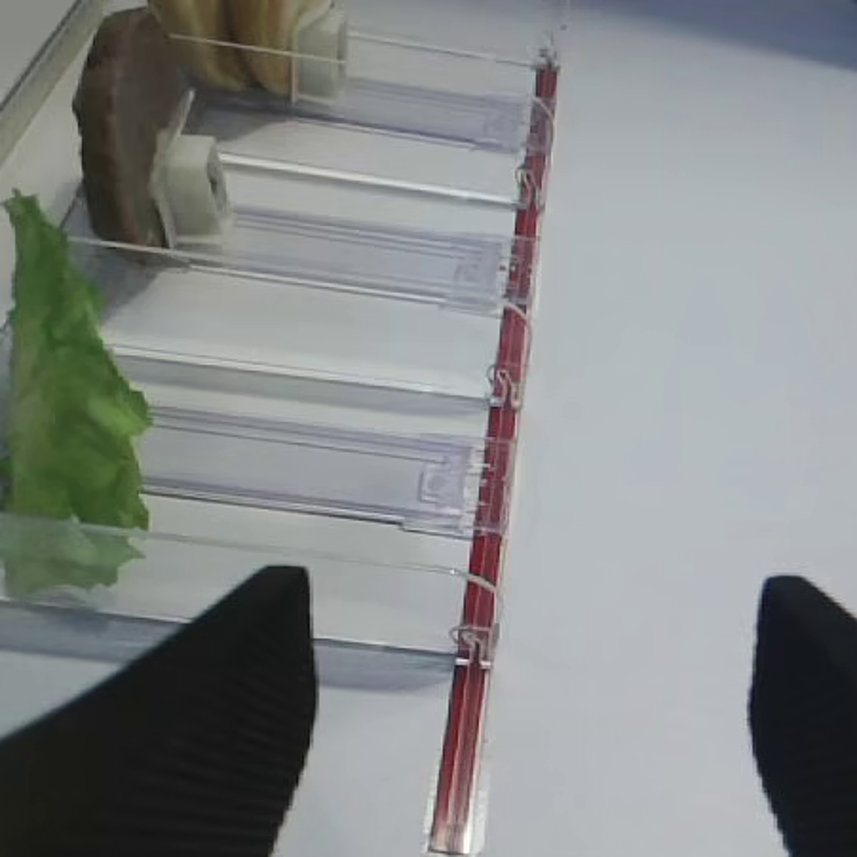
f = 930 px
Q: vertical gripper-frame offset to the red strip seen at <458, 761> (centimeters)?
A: down by 12.6cm
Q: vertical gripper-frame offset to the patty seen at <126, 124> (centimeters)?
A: up by 4.7cm
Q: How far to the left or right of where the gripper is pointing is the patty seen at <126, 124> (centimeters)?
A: left by 13.9cm
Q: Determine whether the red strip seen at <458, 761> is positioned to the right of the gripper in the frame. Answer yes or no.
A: no
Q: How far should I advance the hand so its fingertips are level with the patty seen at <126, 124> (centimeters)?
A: 22.5cm
